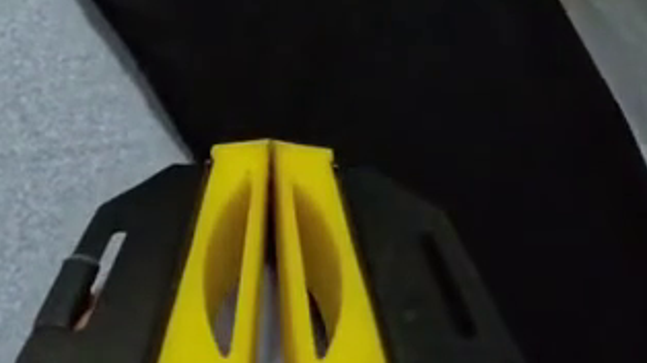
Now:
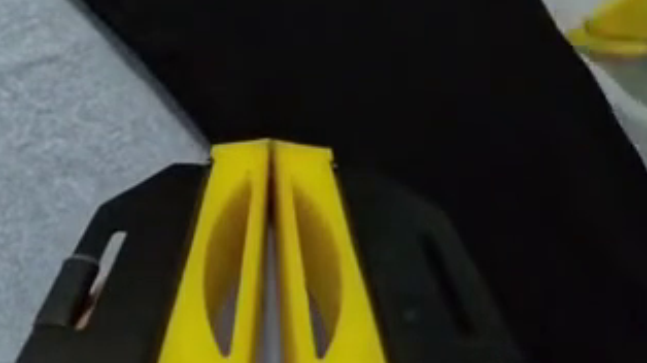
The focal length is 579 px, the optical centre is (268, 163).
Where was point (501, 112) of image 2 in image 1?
out of view
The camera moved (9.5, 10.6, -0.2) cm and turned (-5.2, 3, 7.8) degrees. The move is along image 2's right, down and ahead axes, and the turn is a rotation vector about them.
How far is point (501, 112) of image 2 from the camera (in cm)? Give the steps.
Same point in image 1: out of view, so can't triangulate
Depth by eye ≈ 26.9 cm
